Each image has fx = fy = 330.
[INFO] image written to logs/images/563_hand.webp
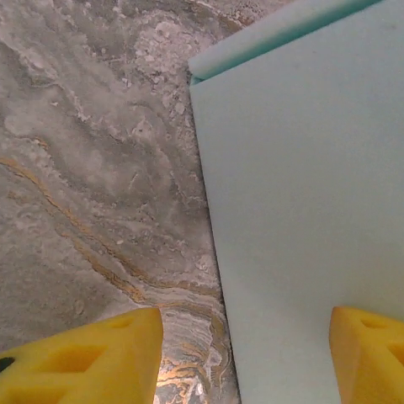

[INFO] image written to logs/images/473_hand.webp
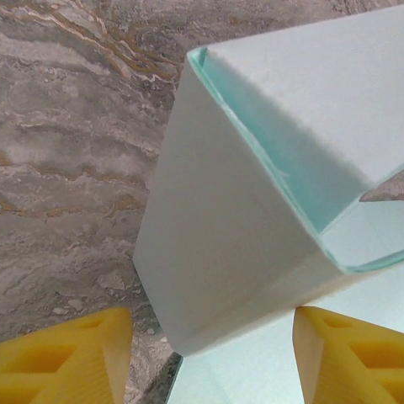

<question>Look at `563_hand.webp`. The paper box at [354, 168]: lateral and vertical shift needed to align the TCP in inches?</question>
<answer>right by 1.1 in / up by 1.7 in</answer>
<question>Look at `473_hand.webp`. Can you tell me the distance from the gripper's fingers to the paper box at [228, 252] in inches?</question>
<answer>1.2 in</answer>
